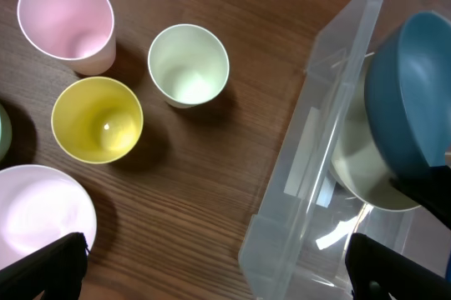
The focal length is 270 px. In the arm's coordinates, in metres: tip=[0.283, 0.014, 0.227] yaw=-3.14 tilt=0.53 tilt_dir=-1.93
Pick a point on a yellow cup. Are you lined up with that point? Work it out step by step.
Yellow cup: pixel (96, 117)
Spot straight below the gripper: (176, 185)
Offset right in the picture ≈ -0.092 m
Offset up in the picture ≈ 0.078 m
Picture right, in the arm's axes = (cos(yaw), sin(yaw)) = (cos(-3.14), sin(-3.14)) = (-1.000, -0.002)
Picture up, in the arm's axes = (-sin(yaw), cos(yaw)) = (0.002, -1.000)
Move = offset right × picture right + offset up × picture up = -0.092 × (-1.000, -0.002) + 0.078 × (0.002, -1.000) = (0.092, -0.078) m
Target = tip + move = (0.283, 0.014) + (0.092, -0.078) = (0.375, -0.064) m
Distance to move = √(0.092² + (-0.078)²) = 0.121 m
Lined up (within 0.02 m)? 0.121 ≥ 0.02, so no
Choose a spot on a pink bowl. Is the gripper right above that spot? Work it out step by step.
Pink bowl: pixel (27, 207)
Spot straight below the gripper: (176, 185)
Offset right in the picture ≈ -0.161 m
Offset up in the picture ≈ -0.024 m
Picture right, in the arm's axes = (cos(yaw), sin(yaw)) = (cos(-3.14), sin(-3.14)) = (-1.000, -0.002)
Picture up, in the arm's axes = (-sin(yaw), cos(yaw)) = (0.002, -1.000)
Move = offset right × picture right + offset up × picture up = -0.161 × (-1.000, -0.002) + (-0.024) × (0.002, -1.000) = (0.161, 0.024) m
Target = tip + move = (0.283, 0.014) + (0.161, 0.024) = (0.444, 0.038) m
Distance to move = √(0.161² + 0.024²) = 0.163 m
Lined up (within 0.02 m)? 0.163 ≥ 0.02, so no
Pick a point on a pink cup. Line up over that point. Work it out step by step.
Pink cup: pixel (66, 26)
Spot straight below the gripper: (176, 185)
Offset right in the picture ≈ -0.123 m
Offset up in the picture ≈ 0.175 m
Picture right, in the arm's axes = (cos(yaw), sin(yaw)) = (cos(-3.14), sin(-3.14)) = (-1.000, -0.002)
Picture up, in the arm's axes = (-sin(yaw), cos(yaw)) = (0.002, -1.000)
Move = offset right × picture right + offset up × picture up = -0.123 × (-1.000, -0.002) + 0.175 × (0.002, -1.000) = (0.123, -0.175) m
Target = tip + move = (0.283, 0.014) + (0.123, -0.175) = (0.406, -0.161) m
Distance to move = √(0.123² + (-0.175)²) = 0.214 m
Lined up before the move (within 0.02 m)? 0.214 ≥ 0.02, so no
